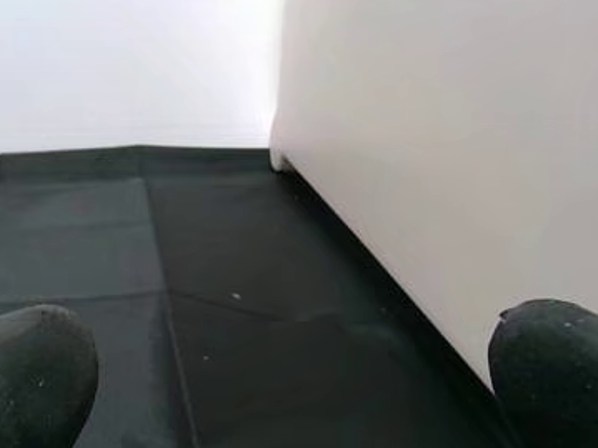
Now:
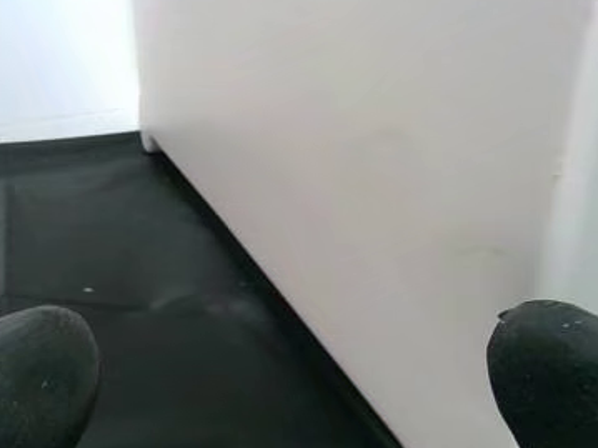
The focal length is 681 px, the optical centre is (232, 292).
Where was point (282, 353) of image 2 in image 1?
[430, 382]
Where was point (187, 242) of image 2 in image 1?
[324, 261]
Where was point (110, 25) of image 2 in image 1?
[256, 44]
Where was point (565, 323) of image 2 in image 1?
on the gripper
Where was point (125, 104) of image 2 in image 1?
[258, 121]
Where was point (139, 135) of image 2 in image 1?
[268, 153]
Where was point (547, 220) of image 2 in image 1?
out of view
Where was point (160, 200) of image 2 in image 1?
[293, 218]
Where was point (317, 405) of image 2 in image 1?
[471, 436]
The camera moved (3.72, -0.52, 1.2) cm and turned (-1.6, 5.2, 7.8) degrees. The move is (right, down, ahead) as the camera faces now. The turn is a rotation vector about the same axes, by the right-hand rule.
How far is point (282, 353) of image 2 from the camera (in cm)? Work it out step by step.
In image 1: (430, 382)
Lens distortion: small
Corrected for the turn = (430, 382) rotated by (1.6, -5.2, -7.8) degrees = (373, 338)
Shift in x = 373 - 282 = 91 px
Pixels from centre = 373 - 232 = 141 px
Depth = (focal length × move right - pixels from centre × move ahead) / shift = (681 × 3.72 - 141 × 1.2) / 91 = (2533.32 - 169.2) / 91 = 2364.12 / 91 = 26.0 cm
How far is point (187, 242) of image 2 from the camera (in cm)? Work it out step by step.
In image 1: (324, 261)
Lens distortion: small
Corrected for the turn = (324, 261) rotated by (1.6, -5.2, -7.8) degrees = (256, 234)
Shift in x = 256 - 187 = 69 px
Pixels from centre = 256 - 232 = 24 px
Depth = (focal length × move right - pixels from centre × move ahead) / shift = (681 × 3.72 - 24 × 1.2) / 69 = (2533.32 - 28.8) / 69 = 2504.52 / 69 = 36.3 cm
